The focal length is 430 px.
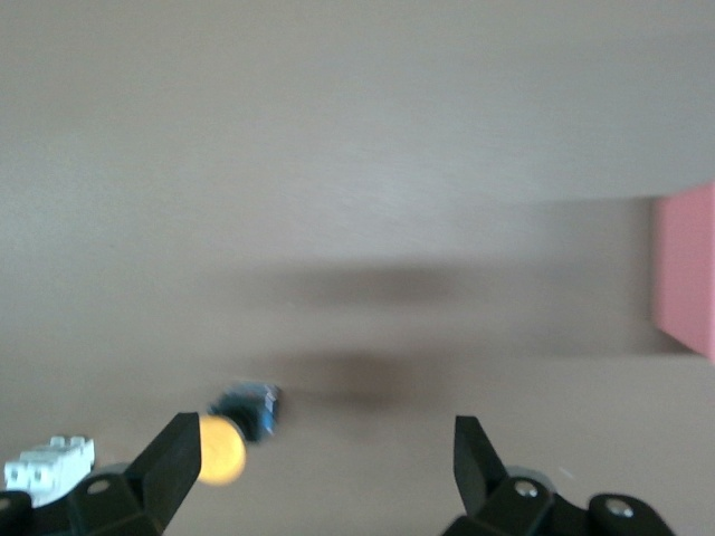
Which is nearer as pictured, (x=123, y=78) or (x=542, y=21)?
(x=542, y=21)

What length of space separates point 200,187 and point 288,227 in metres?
0.07

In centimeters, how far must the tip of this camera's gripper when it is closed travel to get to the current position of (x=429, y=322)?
16.5

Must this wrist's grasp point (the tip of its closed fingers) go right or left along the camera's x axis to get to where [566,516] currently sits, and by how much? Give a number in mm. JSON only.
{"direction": "right", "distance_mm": 60}

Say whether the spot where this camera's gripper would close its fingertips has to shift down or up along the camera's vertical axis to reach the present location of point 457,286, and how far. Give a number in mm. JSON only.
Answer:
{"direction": "up", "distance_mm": 48}

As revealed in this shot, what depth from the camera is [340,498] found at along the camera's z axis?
1.087 ft

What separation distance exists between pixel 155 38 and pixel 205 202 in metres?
0.13

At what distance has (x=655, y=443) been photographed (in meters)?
0.31

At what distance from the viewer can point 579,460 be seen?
1.030 ft

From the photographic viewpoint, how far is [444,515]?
1.068ft

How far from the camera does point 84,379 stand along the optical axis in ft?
1.12

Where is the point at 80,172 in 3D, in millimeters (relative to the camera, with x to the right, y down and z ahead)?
(-214, -75, 328)

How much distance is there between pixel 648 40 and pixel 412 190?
0.18 meters

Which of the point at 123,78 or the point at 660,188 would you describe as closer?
the point at 660,188

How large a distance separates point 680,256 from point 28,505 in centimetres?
34.2

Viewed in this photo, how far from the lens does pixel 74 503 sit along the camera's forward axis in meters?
0.10

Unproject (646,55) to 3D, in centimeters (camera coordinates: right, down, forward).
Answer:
(19.3, -14.5, 28.9)

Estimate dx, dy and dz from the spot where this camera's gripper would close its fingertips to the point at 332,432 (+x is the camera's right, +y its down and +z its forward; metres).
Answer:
(-0.010, 0.064, 0.164)

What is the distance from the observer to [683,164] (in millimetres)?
292

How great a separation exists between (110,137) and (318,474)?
30.2 centimetres

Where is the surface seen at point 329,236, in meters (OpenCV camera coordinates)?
(-0.023, -0.025, 0.316)

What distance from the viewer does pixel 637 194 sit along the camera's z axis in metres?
0.30

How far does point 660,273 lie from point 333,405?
0.827ft

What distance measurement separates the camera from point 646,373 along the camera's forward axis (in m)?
0.30
